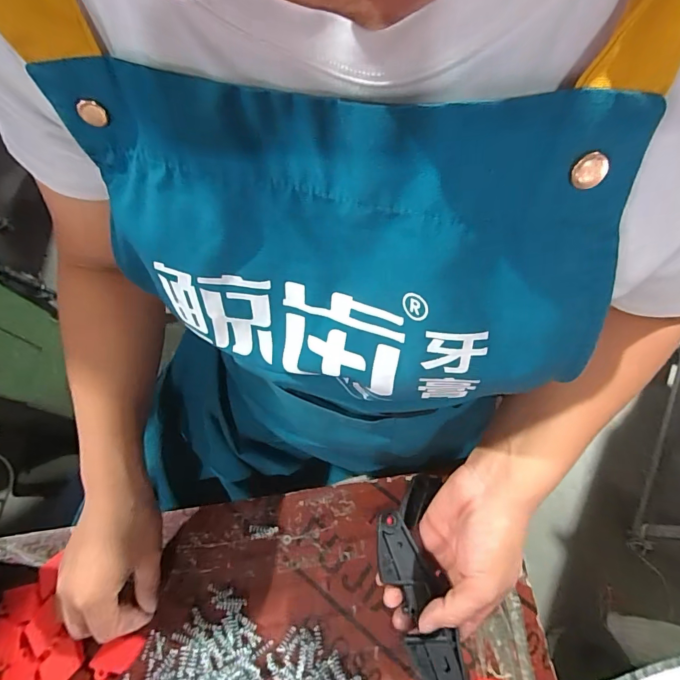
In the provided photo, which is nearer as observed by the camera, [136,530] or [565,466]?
[565,466]

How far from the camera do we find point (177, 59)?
165 mm

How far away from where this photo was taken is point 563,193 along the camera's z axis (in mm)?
131

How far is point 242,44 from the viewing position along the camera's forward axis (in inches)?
5.99

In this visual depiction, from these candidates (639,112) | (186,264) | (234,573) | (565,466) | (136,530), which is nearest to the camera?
(639,112)

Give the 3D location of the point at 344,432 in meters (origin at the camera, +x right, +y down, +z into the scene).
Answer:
(0.005, 0.080, 0.360)

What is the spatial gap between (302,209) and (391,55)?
0.244ft

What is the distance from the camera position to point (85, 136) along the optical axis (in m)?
0.197

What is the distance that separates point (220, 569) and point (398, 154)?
0.422 meters

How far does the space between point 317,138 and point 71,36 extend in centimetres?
10.5

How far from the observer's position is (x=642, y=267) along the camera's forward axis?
14.7 cm

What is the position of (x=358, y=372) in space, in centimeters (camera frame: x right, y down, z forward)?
(1.1, 1.6, 21.0)

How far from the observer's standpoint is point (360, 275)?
0.629 ft

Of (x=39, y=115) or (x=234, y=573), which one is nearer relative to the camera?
(x=39, y=115)

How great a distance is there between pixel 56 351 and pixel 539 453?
1.000m

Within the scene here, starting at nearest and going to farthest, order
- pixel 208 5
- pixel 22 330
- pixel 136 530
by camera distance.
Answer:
pixel 208 5
pixel 136 530
pixel 22 330

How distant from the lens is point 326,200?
17.7 centimetres

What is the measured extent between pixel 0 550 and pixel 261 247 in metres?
0.465

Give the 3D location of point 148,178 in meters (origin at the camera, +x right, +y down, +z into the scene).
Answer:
(-0.093, -0.080, 0.200)

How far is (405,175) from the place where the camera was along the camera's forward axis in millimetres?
147

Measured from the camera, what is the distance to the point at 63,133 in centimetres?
22.9

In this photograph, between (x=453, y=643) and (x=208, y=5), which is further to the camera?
(x=453, y=643)

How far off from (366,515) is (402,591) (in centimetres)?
11.9
